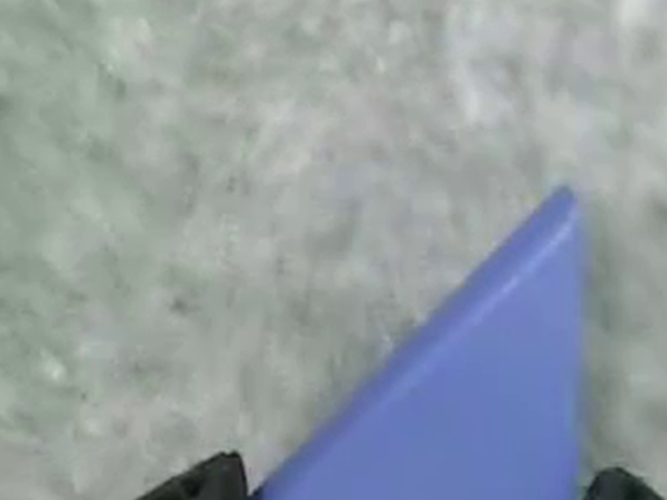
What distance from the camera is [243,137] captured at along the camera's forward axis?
0.127 m

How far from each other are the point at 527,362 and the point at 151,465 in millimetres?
57

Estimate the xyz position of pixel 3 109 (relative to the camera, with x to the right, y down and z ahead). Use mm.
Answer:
(-40, -17, 131)

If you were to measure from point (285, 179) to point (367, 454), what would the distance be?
0.113 feet

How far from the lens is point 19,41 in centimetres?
12.8

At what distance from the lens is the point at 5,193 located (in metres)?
0.134

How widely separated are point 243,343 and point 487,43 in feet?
0.159

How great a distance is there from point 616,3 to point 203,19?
1.80 inches

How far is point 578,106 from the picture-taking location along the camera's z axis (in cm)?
11.9

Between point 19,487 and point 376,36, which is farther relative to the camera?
point 19,487

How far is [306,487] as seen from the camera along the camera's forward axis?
0.391 ft

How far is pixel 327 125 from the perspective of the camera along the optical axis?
12.5 centimetres

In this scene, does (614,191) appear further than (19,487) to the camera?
No

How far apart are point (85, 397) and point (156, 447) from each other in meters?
0.012

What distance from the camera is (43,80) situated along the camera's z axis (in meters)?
0.129

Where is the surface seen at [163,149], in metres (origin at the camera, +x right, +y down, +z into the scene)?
(-0.021, -0.012, 0.129)

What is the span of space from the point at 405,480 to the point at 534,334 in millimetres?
22

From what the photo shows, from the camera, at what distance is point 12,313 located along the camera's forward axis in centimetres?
14.0

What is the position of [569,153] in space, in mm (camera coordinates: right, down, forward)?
(27, -11, 121)

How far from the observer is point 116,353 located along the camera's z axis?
140mm
